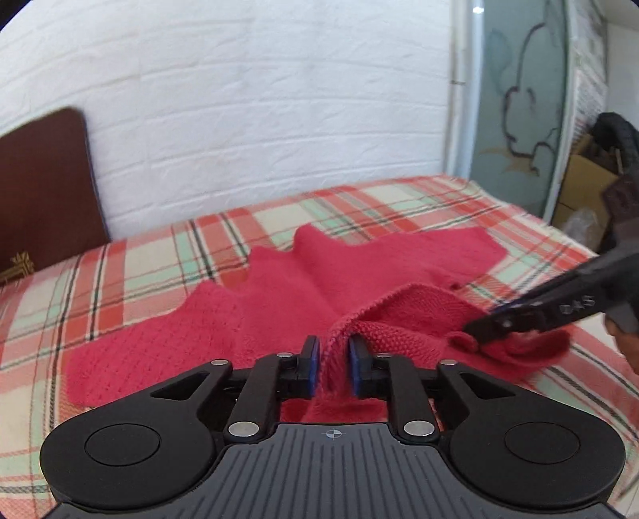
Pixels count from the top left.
How far would I have to move to get from point (570, 396) to point (246, 293) in a straight line (centimetres)? 31.7 cm
Find the depth of point (246, 293). I need it in centimetres. 28.1 cm
Quick check: how far is point (397, 85) from point (270, 198) (centimetres)? 38.3 cm
What is the depth value of point (570, 396) (centimetres)? 17.8 cm
Judging by depth only, is point (521, 219) nearer to the viewer than point (397, 85)? Write 1 for yes and 0 for no. 1
Range to point (270, 198) (centimetres)? 55.8 cm
What's the as-the-crow-flies distance from point (562, 231) to point (387, 44) (centimetres)? 132.3 cm
Is point (562, 231) further away from the camera than point (387, 44)? Write 1 for yes and 0 for no. 1
